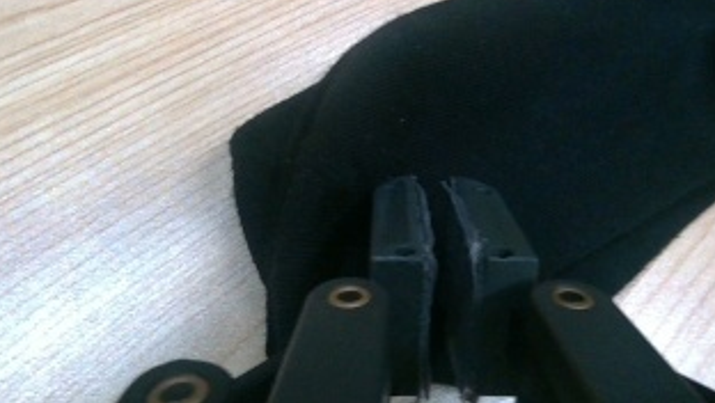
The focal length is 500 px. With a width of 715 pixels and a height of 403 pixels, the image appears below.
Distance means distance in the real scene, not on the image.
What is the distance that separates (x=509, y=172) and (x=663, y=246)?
0.05 m

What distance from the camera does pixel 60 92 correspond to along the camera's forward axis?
0.396 ft

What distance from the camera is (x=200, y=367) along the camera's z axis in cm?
6.3

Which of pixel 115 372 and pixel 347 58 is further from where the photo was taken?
pixel 347 58

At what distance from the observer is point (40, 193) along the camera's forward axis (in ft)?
0.36

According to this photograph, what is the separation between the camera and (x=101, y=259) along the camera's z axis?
0.349ft

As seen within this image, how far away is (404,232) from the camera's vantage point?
0.259 feet

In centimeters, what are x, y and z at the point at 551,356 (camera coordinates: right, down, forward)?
(2.5, 2.0, 6.2)

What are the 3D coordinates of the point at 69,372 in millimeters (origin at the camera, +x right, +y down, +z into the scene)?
(-55, 33, 97)

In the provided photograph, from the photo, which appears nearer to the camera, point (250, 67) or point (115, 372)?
point (115, 372)

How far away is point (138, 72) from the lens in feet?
0.41

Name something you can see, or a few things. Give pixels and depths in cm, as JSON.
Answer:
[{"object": "sock", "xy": [608, 76], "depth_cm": 12.8}]

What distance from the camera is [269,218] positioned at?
0.10 meters

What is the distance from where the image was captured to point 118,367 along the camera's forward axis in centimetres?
9.9

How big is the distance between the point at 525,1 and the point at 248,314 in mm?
112

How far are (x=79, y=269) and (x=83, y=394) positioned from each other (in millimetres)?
25

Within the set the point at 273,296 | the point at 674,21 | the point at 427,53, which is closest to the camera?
the point at 273,296

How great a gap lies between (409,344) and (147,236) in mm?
65
